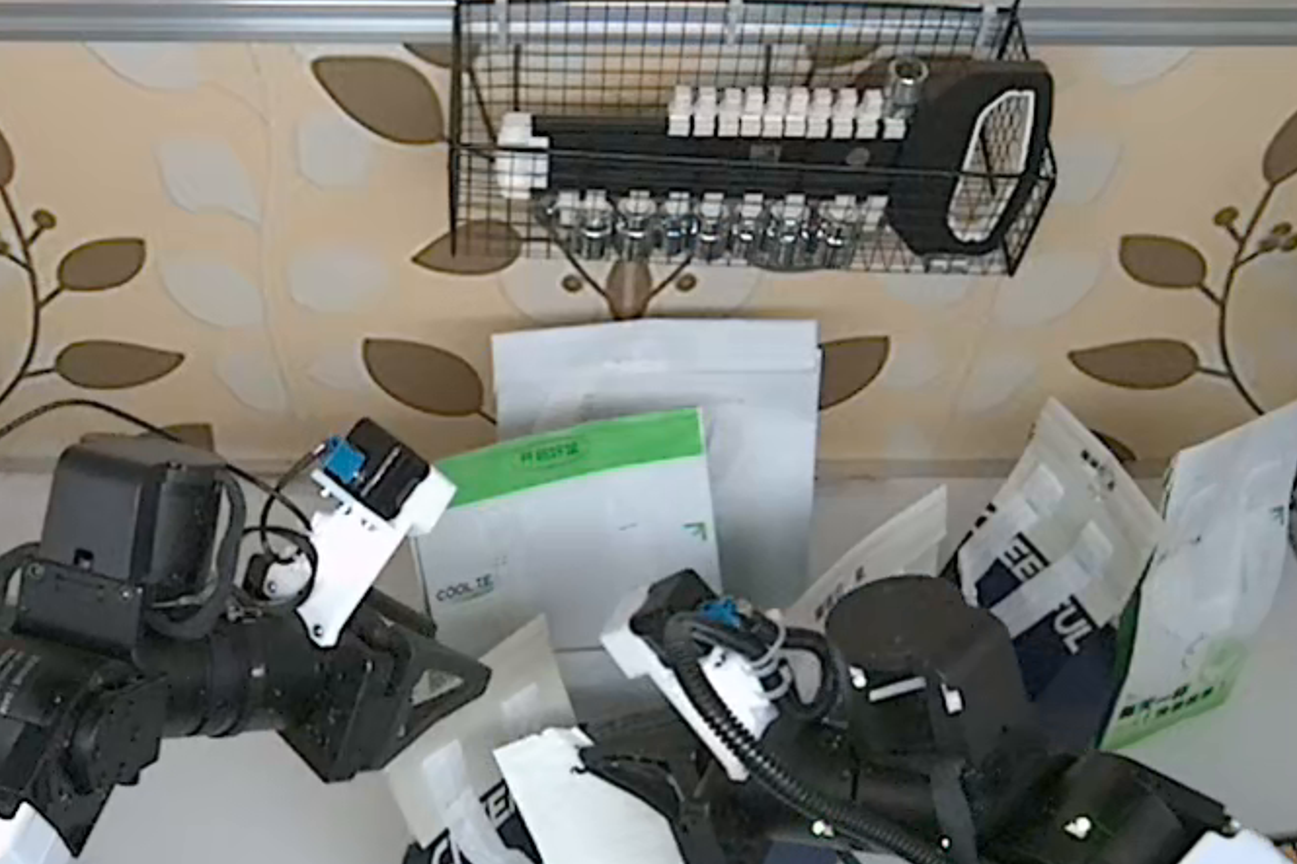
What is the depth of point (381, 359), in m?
1.190
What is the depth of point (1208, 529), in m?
0.929
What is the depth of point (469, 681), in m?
0.679
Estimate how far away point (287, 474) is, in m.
0.595
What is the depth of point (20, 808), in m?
0.469
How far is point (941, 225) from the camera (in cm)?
89.5
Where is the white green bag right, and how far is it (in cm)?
(1212, 582), 93.5 cm
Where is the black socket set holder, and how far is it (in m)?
(946, 157), 0.850 m
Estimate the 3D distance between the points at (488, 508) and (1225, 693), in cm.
57.2
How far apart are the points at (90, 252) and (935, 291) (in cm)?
65.3
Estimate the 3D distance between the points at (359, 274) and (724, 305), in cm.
29.0
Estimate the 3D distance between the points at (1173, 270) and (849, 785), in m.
0.689
